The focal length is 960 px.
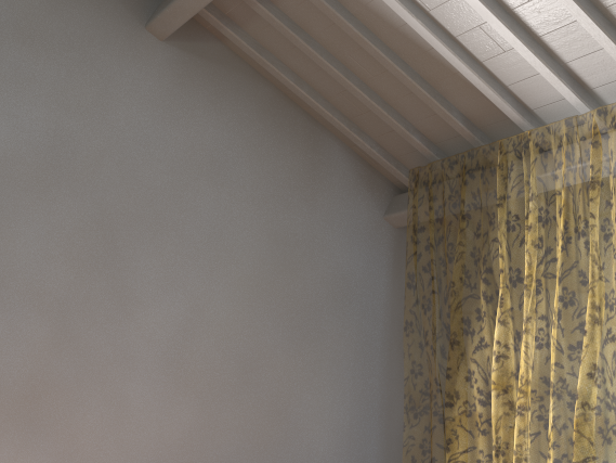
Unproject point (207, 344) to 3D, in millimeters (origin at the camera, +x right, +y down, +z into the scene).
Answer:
(-607, 682, 5812)

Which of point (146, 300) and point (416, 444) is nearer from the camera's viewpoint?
point (146, 300)

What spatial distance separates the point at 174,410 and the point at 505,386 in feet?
61.1

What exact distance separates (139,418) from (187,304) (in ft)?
2.39

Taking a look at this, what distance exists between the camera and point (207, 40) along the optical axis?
6.10 m

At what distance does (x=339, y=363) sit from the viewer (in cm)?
626

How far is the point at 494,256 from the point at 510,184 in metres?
1.76

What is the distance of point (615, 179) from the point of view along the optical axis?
13.2m

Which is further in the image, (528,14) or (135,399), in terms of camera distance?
(135,399)

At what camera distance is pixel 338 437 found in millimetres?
6174

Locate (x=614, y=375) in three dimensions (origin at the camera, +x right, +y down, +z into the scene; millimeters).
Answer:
(4274, 2006, 13121)

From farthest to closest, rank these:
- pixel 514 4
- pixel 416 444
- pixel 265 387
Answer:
pixel 416 444 → pixel 265 387 → pixel 514 4

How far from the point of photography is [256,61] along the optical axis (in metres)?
6.03

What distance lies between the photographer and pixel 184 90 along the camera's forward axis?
19.6 feet

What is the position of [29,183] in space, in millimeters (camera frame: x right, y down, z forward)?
(-1537, -260, 5421)

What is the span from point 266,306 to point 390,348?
98 centimetres

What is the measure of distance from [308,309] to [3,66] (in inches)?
91.1

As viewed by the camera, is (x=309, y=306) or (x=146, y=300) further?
(x=309, y=306)

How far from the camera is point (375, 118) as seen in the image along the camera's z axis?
608 centimetres

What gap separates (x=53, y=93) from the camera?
18.3ft

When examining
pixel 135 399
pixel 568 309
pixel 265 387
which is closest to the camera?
pixel 135 399

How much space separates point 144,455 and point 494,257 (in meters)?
11.1

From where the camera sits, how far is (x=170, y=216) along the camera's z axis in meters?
5.81
